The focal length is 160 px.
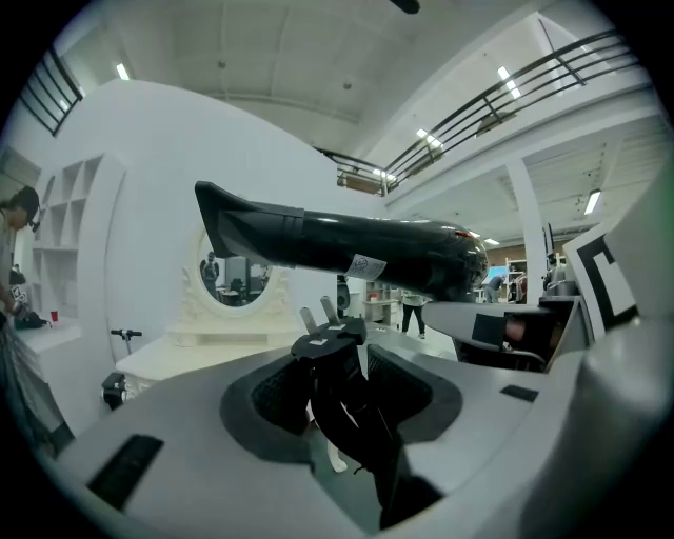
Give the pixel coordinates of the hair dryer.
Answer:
[348,246]

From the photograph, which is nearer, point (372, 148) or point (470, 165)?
point (470, 165)

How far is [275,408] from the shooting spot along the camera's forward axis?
0.209ft

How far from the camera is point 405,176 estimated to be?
3064 mm

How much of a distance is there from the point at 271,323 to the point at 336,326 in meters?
0.884

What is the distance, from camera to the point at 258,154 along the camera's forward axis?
0.888 meters

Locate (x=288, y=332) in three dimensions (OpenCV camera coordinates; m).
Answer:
(-0.260, 0.334, 0.771)

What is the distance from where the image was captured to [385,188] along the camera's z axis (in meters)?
3.398

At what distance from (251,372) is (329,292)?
39.38 inches

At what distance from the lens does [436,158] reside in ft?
7.349

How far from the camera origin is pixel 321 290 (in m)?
1.031

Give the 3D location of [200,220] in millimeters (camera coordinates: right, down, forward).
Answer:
(-793, -273, 729)

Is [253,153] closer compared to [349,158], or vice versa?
[253,153]

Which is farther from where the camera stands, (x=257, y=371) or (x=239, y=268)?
(x=239, y=268)

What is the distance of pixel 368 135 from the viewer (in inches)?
143.25

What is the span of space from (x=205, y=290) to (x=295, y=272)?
0.544 metres

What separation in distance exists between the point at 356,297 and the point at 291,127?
4830 millimetres

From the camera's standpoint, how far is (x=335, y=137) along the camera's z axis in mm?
3805
